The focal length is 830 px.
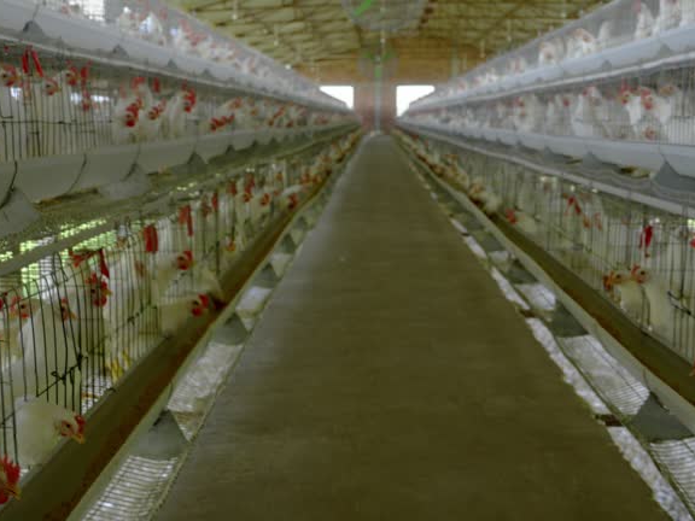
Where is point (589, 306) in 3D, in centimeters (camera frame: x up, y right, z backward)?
(-20, 106, -365)

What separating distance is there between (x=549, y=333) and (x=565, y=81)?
1748 millimetres

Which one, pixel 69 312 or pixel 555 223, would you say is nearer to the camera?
pixel 69 312

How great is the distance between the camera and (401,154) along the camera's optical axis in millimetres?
20994

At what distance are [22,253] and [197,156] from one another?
7.65 ft

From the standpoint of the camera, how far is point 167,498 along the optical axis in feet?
8.33

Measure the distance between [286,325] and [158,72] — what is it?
1.52m

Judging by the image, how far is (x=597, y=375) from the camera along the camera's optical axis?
3.70 metres

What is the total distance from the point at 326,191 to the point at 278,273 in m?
5.11

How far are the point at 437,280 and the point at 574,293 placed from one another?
190cm

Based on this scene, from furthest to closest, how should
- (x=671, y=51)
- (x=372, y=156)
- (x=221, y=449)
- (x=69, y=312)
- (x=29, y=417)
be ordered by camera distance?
(x=372, y=156) → (x=671, y=51) → (x=221, y=449) → (x=69, y=312) → (x=29, y=417)

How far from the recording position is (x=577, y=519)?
2401mm

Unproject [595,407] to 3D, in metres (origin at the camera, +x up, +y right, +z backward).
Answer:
(-0.58, 0.98, -3.30)

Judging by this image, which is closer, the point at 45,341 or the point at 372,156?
the point at 45,341

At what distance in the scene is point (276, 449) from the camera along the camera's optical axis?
9.51 feet

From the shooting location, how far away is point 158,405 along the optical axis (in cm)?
257

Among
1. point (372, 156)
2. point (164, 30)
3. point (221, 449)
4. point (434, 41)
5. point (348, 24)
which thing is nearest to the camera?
point (221, 449)

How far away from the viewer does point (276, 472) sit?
8.90 ft

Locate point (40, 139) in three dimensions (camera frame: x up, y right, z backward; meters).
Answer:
(0.38, -0.95, -2.59)

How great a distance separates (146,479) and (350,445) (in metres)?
0.70

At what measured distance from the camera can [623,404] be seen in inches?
129

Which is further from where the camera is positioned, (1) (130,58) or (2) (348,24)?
(2) (348,24)

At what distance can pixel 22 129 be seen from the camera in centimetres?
249
